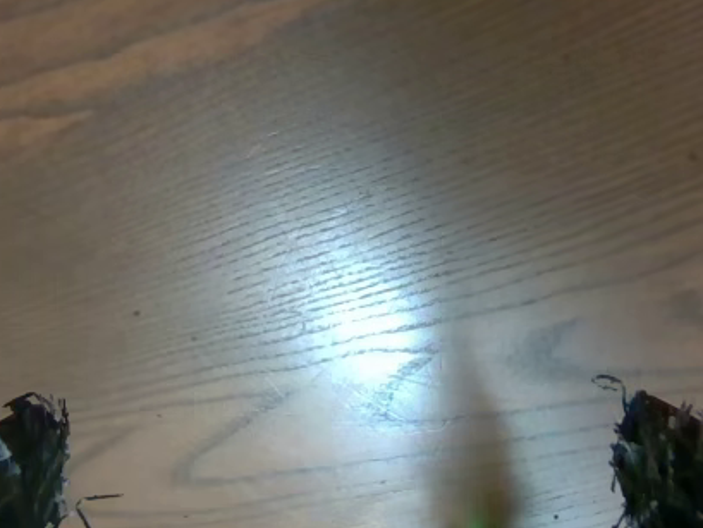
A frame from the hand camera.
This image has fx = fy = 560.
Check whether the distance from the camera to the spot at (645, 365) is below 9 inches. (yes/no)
No

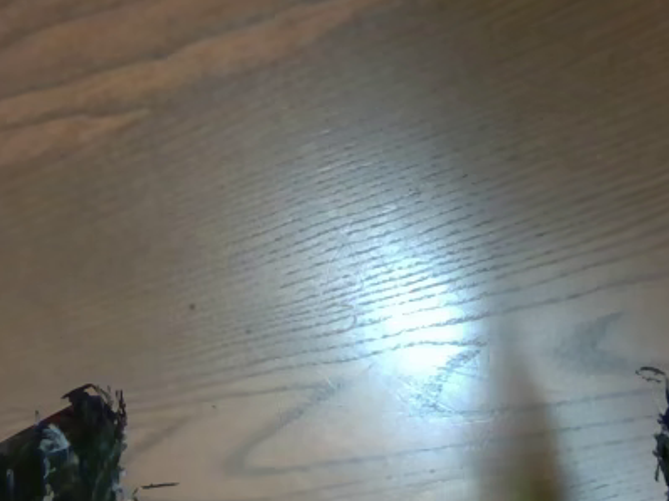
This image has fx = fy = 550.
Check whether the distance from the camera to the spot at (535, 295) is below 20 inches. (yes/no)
Yes

